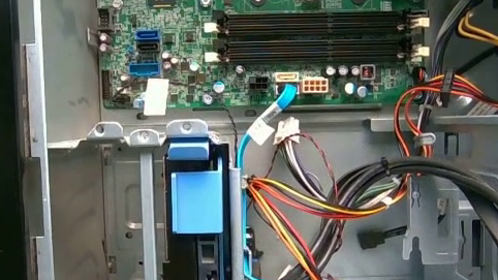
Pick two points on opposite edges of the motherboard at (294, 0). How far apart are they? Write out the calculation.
Actual size ≈ 24.5 cm
Edges: (98, 0), (424, 0)
Size in the image = 424 - 98 = 326 px
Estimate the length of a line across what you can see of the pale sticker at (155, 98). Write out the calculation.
Actual size ≈ 2.3 cm
Edges: (154, 114), (157, 78)
Size in the image = sqrt((157 - 154)^2 + (114 - 78)^2) = 36 px
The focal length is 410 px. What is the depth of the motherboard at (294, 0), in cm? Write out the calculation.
Distance = focal length * actual size / size in the image = 410 * 24.5 / 326 = 30.8 cm
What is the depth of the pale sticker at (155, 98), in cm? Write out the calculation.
Distance = focal length * actual size / size in the image = 410 * 2.3 / 36 = 26.2 cm
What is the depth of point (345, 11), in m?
0.302
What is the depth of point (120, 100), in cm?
30.5
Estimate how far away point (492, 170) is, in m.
0.233
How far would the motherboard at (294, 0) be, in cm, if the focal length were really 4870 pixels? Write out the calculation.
Distance = focal length * actual size / size in the image = 4870 * 24.5 / 326 = 366.0 cm
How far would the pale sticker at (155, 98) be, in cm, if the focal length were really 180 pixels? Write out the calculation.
Distance = focal length * actual size / size in the image = 180 * 2.3 / 36 = 11.5 cm
